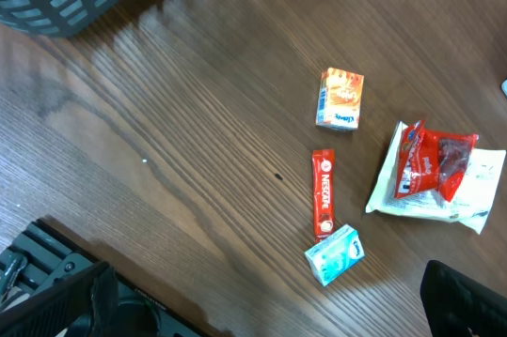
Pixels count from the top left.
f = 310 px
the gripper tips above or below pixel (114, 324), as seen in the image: Above
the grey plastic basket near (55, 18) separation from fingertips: 307 mm
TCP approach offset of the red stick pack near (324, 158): 307 mm
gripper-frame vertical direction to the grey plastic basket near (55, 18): Up
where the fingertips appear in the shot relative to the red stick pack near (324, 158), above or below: Below
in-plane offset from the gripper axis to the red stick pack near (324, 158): Right: 74 mm, down: 96 mm
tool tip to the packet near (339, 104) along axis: 323 mm
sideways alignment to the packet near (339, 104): Right: 90 mm
